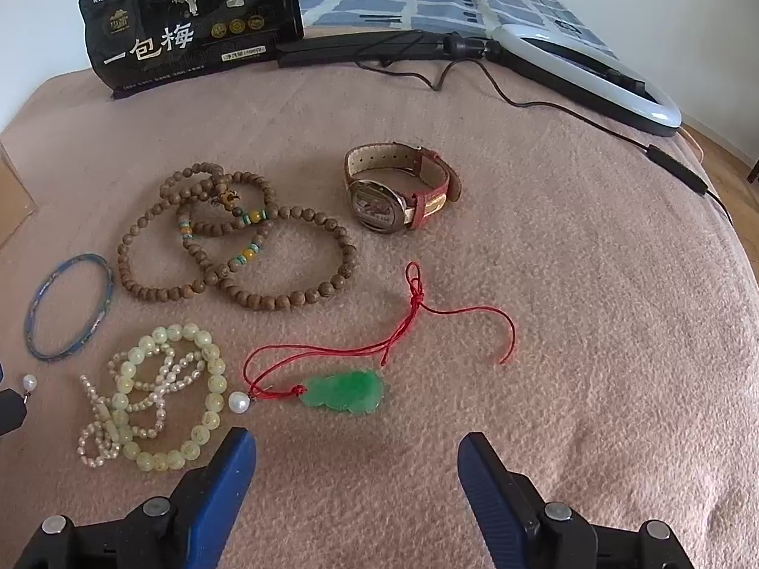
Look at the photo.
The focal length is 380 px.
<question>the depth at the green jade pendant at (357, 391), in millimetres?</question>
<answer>142 millimetres</answer>
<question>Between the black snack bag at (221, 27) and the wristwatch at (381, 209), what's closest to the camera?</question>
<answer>the wristwatch</answer>
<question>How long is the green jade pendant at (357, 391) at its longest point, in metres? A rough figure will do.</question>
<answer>0.03 metres</answer>
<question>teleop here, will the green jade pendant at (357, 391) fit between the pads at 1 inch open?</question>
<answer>yes</answer>
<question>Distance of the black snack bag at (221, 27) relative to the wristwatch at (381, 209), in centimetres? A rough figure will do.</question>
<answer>30 centimetres</answer>
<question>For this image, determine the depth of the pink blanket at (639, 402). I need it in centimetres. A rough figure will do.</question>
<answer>13 centimetres</answer>
